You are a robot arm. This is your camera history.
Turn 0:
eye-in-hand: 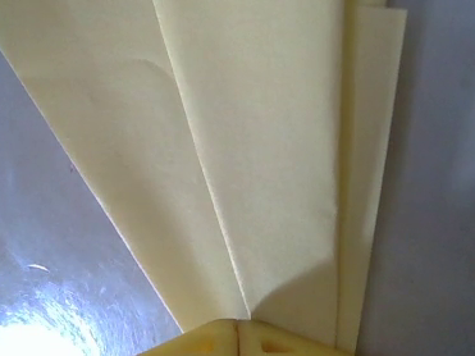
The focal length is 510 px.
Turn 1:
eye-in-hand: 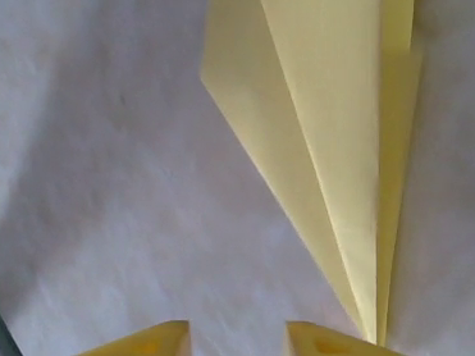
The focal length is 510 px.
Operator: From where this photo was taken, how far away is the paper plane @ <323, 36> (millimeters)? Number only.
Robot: 171
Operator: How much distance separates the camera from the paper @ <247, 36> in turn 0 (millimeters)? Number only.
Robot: 75
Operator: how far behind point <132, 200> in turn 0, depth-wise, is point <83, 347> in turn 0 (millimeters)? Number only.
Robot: 31
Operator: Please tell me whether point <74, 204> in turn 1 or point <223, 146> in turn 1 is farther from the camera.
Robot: point <74, 204> in turn 1
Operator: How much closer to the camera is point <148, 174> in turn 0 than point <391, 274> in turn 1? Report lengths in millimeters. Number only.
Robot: 61
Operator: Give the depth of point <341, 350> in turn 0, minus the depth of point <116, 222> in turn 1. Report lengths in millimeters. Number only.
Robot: -189
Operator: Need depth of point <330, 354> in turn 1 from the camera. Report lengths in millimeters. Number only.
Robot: 77
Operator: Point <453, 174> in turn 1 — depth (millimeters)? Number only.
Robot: 148
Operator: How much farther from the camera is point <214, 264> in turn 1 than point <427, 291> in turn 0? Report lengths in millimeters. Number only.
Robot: 147
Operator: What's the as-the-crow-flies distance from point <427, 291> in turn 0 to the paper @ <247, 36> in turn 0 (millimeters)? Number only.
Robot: 44
